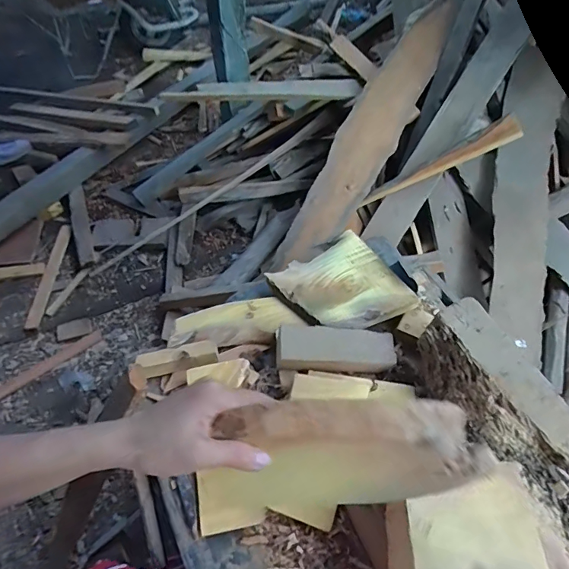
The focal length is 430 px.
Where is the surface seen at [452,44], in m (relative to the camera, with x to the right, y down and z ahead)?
(0.560, -0.797, 1.427)

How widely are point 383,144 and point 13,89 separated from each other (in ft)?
6.095

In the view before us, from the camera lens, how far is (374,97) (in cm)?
148.0

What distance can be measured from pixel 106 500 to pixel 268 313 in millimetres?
862

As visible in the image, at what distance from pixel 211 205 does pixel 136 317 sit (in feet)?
1.674

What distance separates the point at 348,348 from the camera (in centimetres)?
75.1

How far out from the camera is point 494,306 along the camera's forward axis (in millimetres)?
1353

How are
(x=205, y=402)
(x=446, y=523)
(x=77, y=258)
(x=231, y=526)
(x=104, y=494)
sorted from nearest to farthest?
(x=205, y=402) < (x=446, y=523) < (x=231, y=526) < (x=104, y=494) < (x=77, y=258)

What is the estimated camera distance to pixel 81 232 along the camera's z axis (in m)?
1.725

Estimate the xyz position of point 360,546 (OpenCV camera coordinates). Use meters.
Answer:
(0.110, 0.382, 0.626)

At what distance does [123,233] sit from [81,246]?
16.6cm

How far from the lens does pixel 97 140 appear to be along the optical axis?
186.1 cm

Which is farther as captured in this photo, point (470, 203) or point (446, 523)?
point (470, 203)

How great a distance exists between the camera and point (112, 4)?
7.802ft

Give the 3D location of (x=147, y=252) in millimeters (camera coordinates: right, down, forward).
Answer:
(-531, -125, 1662)

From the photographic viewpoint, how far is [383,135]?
1.453 m

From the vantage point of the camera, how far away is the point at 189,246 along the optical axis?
1668 mm

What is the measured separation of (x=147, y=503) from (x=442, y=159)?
47.13 inches

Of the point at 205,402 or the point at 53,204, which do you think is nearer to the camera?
the point at 205,402

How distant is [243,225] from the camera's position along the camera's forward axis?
173.1 centimetres

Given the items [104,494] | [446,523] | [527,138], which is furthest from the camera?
[527,138]

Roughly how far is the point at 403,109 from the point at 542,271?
684 millimetres
